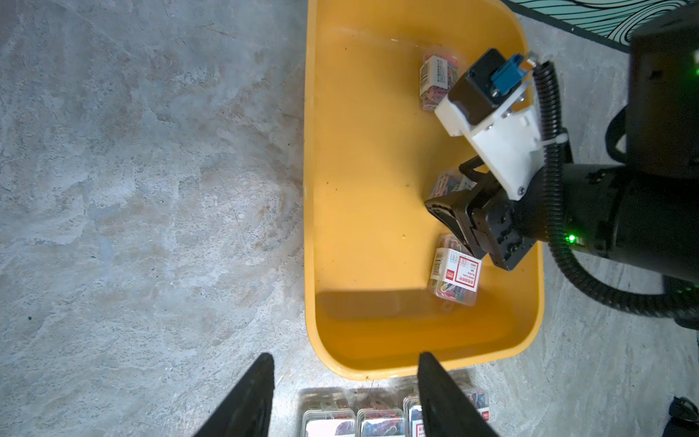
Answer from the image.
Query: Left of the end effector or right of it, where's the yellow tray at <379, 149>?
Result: right
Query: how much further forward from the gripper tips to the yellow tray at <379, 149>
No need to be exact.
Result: 23 cm
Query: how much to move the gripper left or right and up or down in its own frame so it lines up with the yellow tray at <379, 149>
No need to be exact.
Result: right 4 cm / up 3 cm
